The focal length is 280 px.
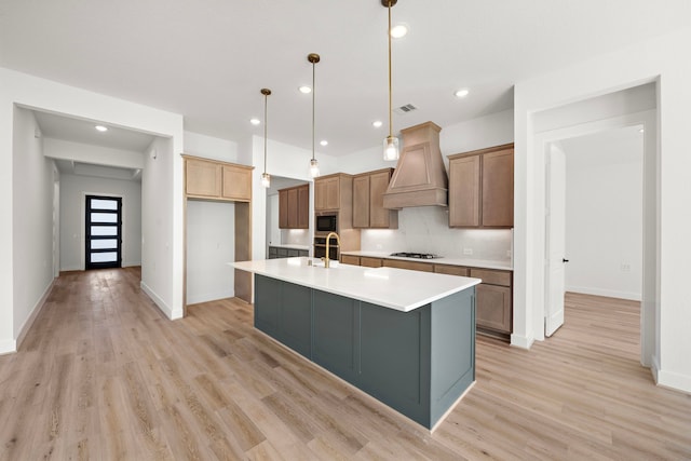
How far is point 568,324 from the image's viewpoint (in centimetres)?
398

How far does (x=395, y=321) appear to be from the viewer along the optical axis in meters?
2.08

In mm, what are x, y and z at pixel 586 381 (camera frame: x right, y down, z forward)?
(2142, 1342, 2518)

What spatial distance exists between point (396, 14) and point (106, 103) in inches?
143

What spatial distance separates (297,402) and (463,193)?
3.29 meters

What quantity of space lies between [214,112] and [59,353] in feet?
11.1

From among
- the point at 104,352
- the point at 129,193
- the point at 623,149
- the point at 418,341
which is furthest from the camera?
the point at 129,193

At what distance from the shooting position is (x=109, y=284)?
6.64 metres

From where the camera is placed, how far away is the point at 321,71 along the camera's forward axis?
118 inches

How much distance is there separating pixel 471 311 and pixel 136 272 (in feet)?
30.9

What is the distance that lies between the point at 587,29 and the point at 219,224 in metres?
5.54

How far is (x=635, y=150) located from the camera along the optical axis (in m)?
4.79

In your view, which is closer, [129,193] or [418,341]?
[418,341]

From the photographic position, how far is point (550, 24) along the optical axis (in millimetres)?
2268

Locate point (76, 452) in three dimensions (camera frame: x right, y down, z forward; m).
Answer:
(-1.62, 1.33, 1.70)

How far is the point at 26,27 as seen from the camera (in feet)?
7.66

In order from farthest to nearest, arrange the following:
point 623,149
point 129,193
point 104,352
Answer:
1. point 129,193
2. point 623,149
3. point 104,352

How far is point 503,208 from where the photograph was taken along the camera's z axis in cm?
363

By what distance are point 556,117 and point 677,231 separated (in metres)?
1.59

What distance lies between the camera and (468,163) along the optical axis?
12.9 ft

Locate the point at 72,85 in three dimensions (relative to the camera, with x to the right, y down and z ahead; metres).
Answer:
(-3.15, -1.67, 3.27)

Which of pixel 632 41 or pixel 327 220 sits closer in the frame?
pixel 632 41

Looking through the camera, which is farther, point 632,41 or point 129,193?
point 129,193
